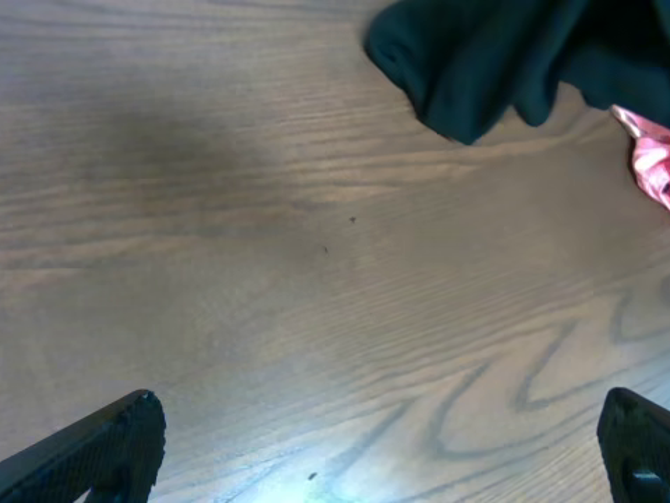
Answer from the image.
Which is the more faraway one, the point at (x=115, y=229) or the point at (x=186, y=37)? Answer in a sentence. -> Comparing the point at (x=115, y=229) with the point at (x=186, y=37), the object at greater depth is the point at (x=186, y=37).
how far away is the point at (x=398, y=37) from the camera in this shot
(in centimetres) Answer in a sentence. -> The range from the camera to the point at (x=398, y=37) is 46.6 cm.
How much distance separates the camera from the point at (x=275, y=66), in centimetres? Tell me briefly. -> The point at (x=275, y=66) is at a depth of 43.5 cm.
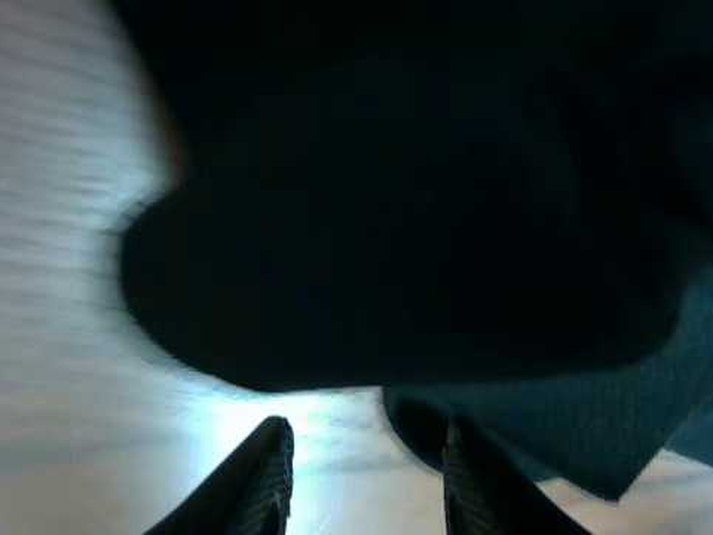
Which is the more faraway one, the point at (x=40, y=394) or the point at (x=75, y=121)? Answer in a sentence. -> Comparing the point at (x=40, y=394) with the point at (x=75, y=121), the object at greater depth is the point at (x=40, y=394).
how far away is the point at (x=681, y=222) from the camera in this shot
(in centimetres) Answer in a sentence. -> The range from the camera to the point at (x=681, y=222) is 12.9 cm.
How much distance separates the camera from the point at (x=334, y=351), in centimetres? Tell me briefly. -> The point at (x=334, y=351) is at a depth of 13.0 cm.
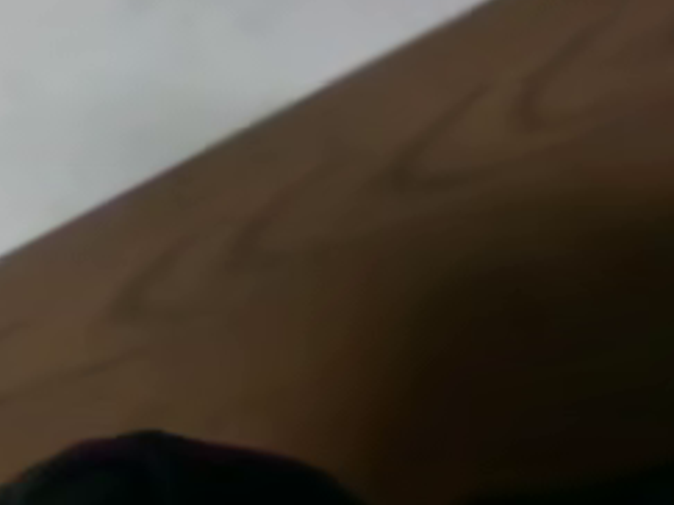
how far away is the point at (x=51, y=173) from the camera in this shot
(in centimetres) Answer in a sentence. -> The range from the camera to the point at (x=51, y=173) is 64.0 cm.
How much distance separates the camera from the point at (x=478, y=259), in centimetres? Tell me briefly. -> The point at (x=478, y=259) is at a depth of 57.0 cm.
